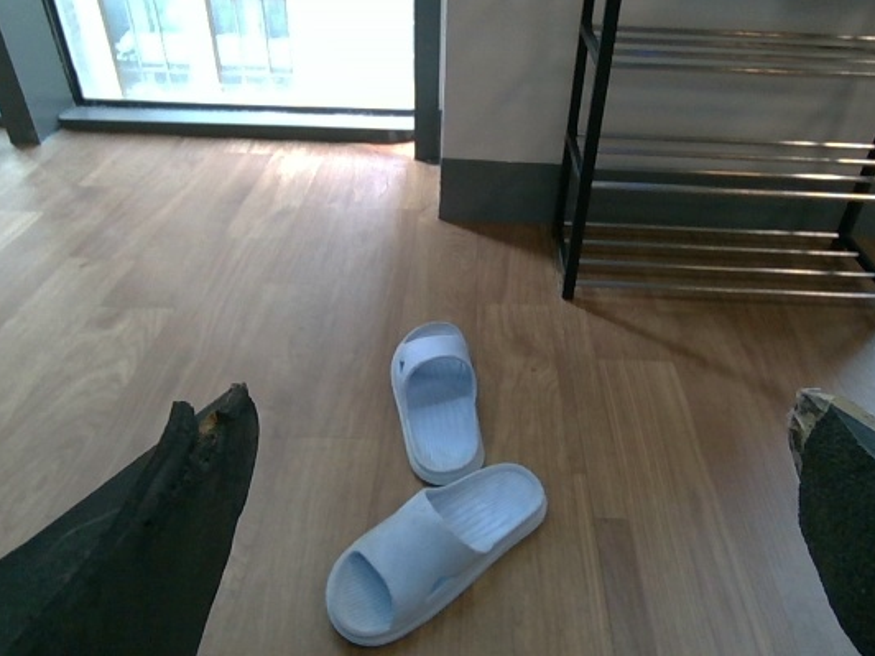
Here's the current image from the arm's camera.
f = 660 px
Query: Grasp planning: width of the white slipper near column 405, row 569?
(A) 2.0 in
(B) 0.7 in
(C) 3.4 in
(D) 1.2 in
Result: (C) 3.4 in
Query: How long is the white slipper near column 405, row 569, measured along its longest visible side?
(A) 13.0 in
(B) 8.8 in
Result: (B) 8.8 in
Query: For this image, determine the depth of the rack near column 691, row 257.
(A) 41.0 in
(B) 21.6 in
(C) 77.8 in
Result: (A) 41.0 in
